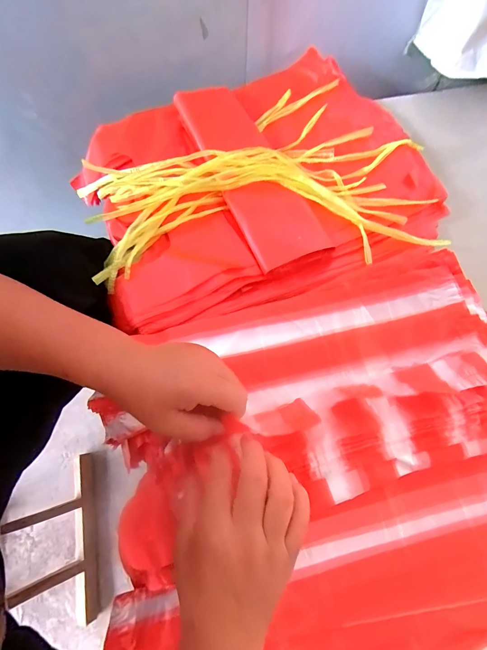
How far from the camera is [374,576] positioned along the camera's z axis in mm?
290

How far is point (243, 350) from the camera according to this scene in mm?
359

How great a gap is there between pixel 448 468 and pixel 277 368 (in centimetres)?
20.4

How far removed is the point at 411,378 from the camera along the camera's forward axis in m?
0.325

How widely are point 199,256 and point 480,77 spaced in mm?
639

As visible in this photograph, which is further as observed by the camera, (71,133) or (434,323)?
(71,133)

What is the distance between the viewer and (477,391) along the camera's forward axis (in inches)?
11.57

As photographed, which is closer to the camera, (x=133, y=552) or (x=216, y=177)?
(x=133, y=552)

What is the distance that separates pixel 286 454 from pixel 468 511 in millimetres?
200

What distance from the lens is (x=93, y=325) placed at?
29.7cm

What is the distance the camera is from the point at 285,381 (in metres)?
0.351

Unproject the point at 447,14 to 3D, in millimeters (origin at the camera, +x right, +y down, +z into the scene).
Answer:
(361, -551, 534)

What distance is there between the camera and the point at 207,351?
297 mm

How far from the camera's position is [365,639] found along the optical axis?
27.2 centimetres

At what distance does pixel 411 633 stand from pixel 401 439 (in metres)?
0.172

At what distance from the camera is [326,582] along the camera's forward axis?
28.6 centimetres

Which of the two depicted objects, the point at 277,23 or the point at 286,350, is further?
the point at 277,23

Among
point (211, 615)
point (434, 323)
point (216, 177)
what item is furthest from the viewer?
point (216, 177)

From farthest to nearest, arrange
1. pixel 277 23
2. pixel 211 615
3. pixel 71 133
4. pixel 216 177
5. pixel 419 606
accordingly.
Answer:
1. pixel 71 133
2. pixel 277 23
3. pixel 216 177
4. pixel 419 606
5. pixel 211 615

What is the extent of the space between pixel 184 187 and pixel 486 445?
47.8cm

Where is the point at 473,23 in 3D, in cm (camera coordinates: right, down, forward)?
(37.5, -49.0, 49.0)

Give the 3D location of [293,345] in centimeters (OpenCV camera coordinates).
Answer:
(6.1, 2.5, 36.2)

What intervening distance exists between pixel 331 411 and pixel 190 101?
1.774 ft
